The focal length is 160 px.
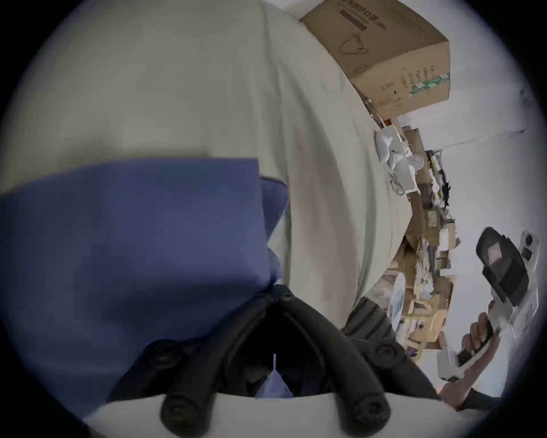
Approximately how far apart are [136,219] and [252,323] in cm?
7.9

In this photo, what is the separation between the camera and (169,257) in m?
0.070

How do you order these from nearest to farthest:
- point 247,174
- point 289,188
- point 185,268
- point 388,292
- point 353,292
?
point 185,268
point 247,174
point 289,188
point 353,292
point 388,292

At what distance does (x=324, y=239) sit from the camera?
0.145 metres

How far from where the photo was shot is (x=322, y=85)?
21.3 cm

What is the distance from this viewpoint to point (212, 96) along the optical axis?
91mm

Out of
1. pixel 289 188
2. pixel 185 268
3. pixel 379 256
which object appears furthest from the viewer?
pixel 379 256

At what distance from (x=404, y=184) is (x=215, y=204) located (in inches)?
27.03

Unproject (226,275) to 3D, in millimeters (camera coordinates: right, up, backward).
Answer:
(-27, -31, -86)

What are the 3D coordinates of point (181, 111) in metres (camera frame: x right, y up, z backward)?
(-0.058, 0.069, -0.077)

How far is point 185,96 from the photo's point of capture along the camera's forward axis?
0.078m

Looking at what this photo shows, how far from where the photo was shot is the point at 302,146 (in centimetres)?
14.0

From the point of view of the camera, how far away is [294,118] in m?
0.141

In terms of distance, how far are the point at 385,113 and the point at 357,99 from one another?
470mm

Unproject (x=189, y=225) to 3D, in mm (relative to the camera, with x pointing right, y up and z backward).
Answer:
(-43, -3, -76)

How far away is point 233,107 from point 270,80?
75 millimetres

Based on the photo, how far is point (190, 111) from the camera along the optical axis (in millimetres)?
81

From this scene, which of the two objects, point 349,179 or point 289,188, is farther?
point 349,179

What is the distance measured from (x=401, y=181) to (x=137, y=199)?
72.1 centimetres

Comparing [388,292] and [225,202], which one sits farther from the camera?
[388,292]

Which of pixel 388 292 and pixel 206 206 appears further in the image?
pixel 388 292

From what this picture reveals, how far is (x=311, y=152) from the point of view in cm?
14.7

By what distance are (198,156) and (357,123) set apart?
349 millimetres
